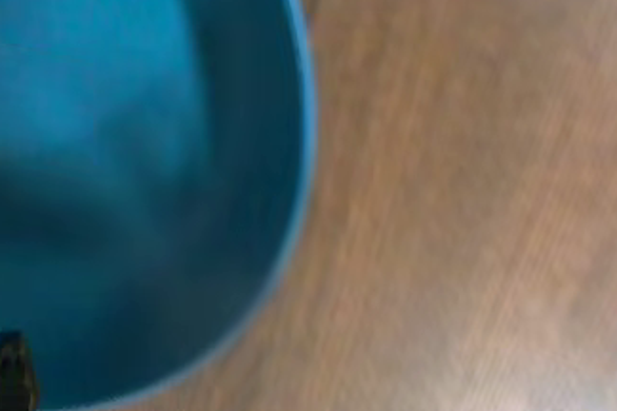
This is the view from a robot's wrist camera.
**Question:** Camera view: the blue bowl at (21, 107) left or right of the gripper? Reply in plain English.
**Answer:** Should be left.

